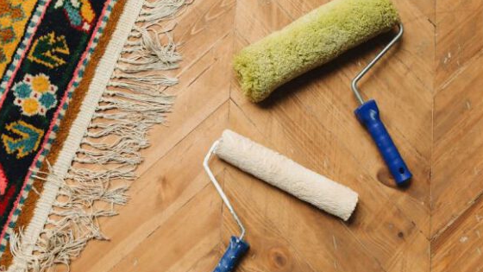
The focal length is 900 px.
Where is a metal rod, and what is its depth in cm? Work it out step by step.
Position in the image: (222, 190)
Edges: (207, 152), (242, 238)
Apparent size = sqrt((242 - 207)**2 + (238 - 152)**2) = 93 px
Real size ~ 12.4 cm
Distance from the camera = focal length * real size / apparent size = 900 * 12.4 / 93 = 120.0 cm
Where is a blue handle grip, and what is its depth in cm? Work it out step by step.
Position in the image: (383, 141)
Edges: (363, 104), (405, 181)
Apparent size = sqrt((405 - 363)**2 + (181 - 104)**2) = 88 px
Real size ~ 11.7 cm
Distance from the camera = focal length * real size / apparent size = 900 * 11.7 / 88 = 119.7 cm
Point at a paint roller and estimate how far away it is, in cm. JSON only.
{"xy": [276, 178], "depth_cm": 118.5}
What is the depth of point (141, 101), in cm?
122.1
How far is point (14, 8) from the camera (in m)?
1.220
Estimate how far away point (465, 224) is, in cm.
121.7
